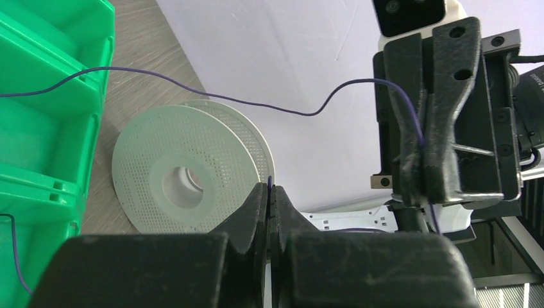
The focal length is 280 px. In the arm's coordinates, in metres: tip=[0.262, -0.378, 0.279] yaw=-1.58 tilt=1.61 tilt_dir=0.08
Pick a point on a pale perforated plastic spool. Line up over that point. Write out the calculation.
Pale perforated plastic spool: at (174, 137)
Spot straight below the gripper: left of the picture
Offset right in the picture ~ 0.031 m
Offset up in the picture ~ 0.143 m
Picture right, in the arm's axes = (cos(yaw), sin(yaw)) = (cos(-1.58), sin(-1.58)) = (-0.009, -1.000)
Picture up, in the arm's axes = (-sin(yaw), cos(yaw)) = (1.000, -0.009)
Move = offset right * picture right + offset up * picture up = 0.031 * (-0.009, -1.000) + 0.143 * (1.000, -0.009) = (0.143, -0.032) m
New position = tip + move = (0.262, -0.378) + (0.143, -0.032) = (0.405, -0.410) m
Length of the move = sqrt(0.143**2 + (-0.032)**2) = 0.147 m
Lined up to begin with (within 0.02 m)? 0.147 >= 0.02, so no
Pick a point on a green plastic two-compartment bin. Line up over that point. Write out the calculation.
Green plastic two-compartment bin: at (57, 32)
Spot straight below the gripper: left of the picture
Offset right in the picture ~ -0.107 m, after correcting for the viewing angle (in raw pixels, the point is right of the landing spot)
Offset up in the picture ~ 0.257 m
Picture right, in the arm's axes = (cos(yaw), sin(yaw)) = (cos(-1.58), sin(-1.58)) = (-0.009, -1.000)
Picture up, in the arm's axes = (-sin(yaw), cos(yaw)) = (1.000, -0.009)
Move = offset right * picture right + offset up * picture up = -0.107 * (-0.009, -1.000) + 0.257 * (1.000, -0.009) = (0.258, 0.105) m
New position = tip + move = (0.262, -0.378) + (0.258, 0.105) = (0.520, -0.273) m
Length of the move = sqrt(0.258**2 + 0.105**2) = 0.279 m
Lined up to begin with (within 0.02 m)? 0.279 >= 0.02, so no
